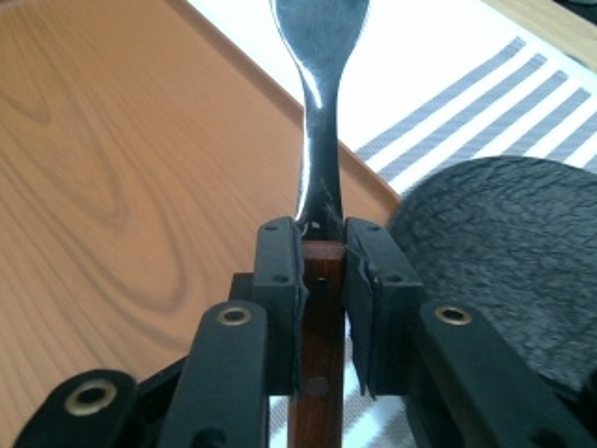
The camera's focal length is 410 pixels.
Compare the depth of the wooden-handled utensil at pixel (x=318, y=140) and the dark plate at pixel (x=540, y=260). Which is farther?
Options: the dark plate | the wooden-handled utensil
the dark plate
